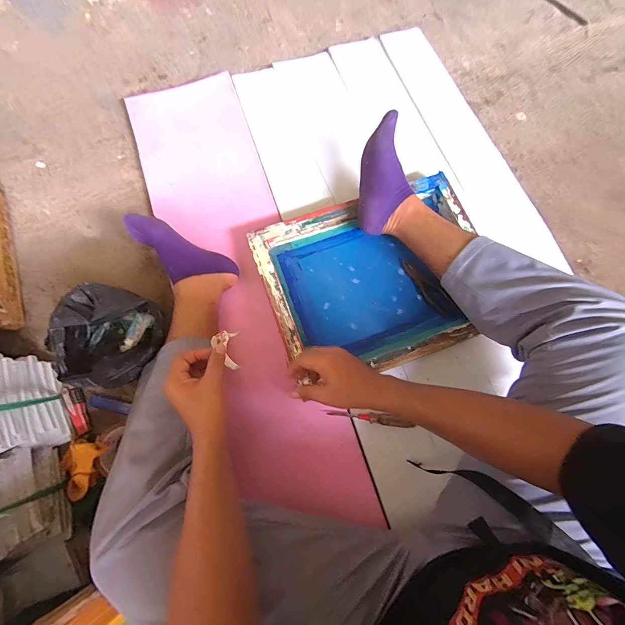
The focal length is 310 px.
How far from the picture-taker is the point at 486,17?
880 mm

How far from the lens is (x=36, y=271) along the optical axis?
0.674 m

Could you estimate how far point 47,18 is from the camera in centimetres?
82.7

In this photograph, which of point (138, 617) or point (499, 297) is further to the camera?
point (499, 297)

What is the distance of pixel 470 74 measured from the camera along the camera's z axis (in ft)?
2.743

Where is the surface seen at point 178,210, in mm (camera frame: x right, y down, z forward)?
(-307, -233, 720)

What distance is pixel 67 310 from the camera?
0.510 metres

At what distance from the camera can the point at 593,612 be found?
0.791ft

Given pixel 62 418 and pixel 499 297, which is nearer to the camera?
pixel 499 297

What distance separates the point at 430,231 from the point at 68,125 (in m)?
0.890

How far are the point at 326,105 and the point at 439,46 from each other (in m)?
0.362

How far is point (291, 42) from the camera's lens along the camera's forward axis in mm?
848

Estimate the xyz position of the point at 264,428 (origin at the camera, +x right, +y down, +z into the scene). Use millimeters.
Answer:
(-96, 229, 622)

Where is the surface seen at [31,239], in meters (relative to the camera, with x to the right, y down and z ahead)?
(-0.613, -0.160, 0.688)

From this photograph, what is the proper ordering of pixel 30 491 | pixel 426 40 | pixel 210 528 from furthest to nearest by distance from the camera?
pixel 426 40 → pixel 30 491 → pixel 210 528

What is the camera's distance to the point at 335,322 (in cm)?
66.0

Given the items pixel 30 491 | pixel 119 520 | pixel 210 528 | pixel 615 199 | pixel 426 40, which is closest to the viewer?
pixel 210 528

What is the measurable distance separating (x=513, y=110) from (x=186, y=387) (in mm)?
1005

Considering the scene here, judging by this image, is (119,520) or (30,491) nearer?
(119,520)

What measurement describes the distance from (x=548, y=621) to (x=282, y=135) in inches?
35.29

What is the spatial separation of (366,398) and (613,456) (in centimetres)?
25.0

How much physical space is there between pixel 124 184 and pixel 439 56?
0.868 m

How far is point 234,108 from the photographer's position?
0.774 metres
